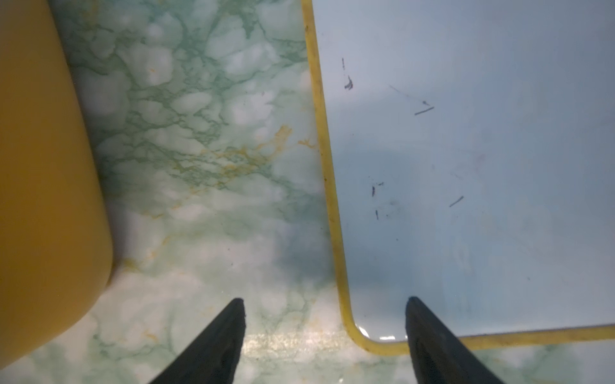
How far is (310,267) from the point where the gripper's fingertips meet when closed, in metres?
0.024

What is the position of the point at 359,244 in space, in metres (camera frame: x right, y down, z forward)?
(0.022, 0.028, 0.113)

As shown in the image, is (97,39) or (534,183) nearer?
(534,183)

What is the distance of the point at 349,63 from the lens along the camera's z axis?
0.113m

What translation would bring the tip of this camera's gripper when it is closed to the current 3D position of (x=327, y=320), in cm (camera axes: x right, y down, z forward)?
(0.5, 1.6, 2.0)

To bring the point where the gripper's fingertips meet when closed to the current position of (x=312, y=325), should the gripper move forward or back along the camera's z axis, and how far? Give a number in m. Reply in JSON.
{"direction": "forward", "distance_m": 0.021}

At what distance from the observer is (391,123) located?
111 millimetres

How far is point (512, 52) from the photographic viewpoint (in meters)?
0.106

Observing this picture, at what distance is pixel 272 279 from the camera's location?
0.387 feet

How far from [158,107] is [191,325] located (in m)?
0.118

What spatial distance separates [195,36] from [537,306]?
0.223 metres

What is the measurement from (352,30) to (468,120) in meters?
0.073

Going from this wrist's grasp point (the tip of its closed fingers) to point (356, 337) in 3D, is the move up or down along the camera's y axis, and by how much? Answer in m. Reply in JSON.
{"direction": "down", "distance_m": 0.023}

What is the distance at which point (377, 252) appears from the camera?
0.369 feet

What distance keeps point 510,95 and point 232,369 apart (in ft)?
0.573

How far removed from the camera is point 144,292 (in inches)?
4.90

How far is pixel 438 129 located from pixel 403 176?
2.8 cm

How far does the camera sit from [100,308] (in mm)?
127

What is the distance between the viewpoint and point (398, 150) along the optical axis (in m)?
0.111

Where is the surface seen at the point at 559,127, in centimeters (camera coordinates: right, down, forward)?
(11.7, -2.7, 10.4)

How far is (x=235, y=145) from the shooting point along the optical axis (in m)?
0.119

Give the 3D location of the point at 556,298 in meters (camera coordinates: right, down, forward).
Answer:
(0.117, 0.051, 0.105)

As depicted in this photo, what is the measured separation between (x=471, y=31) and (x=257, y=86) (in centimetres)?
11.2
